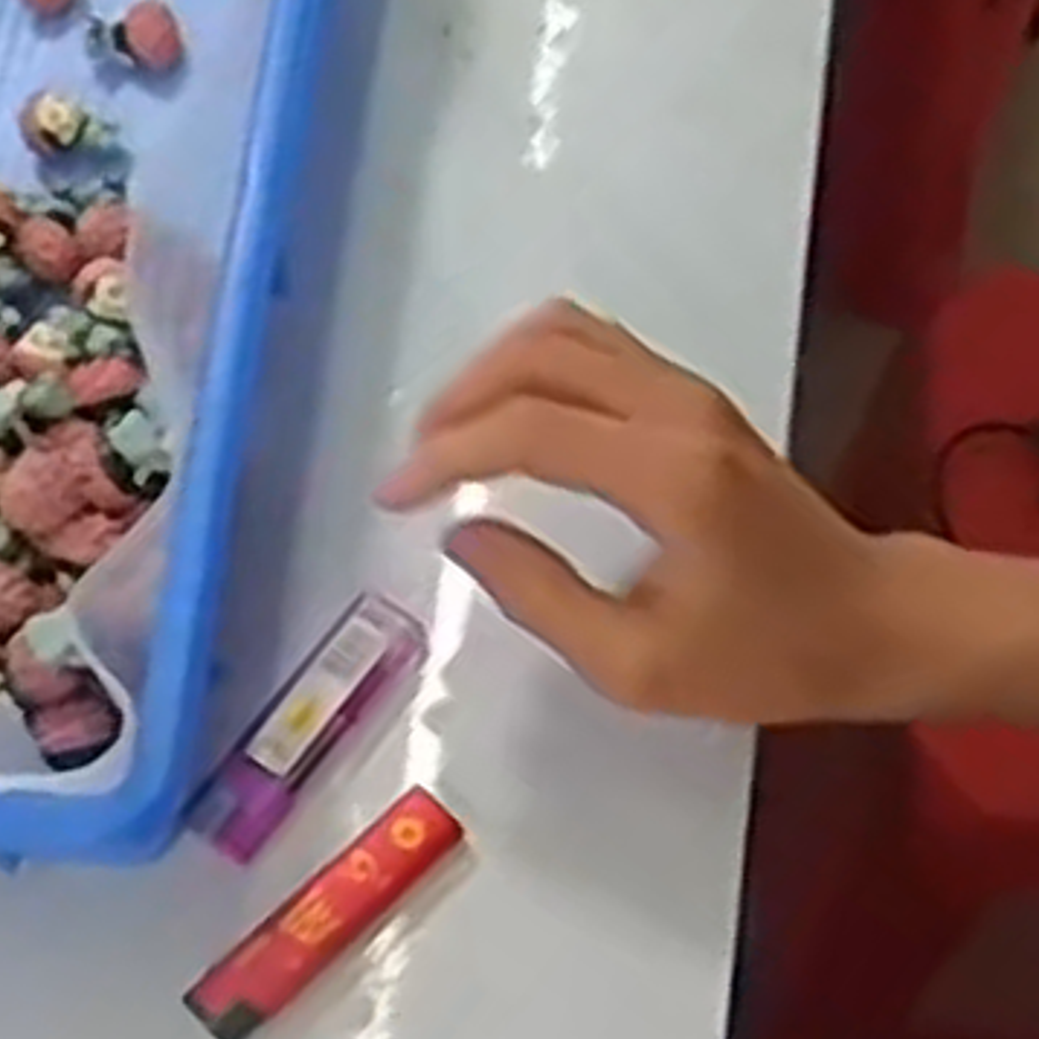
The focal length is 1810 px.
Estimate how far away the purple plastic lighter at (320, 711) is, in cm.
47.2
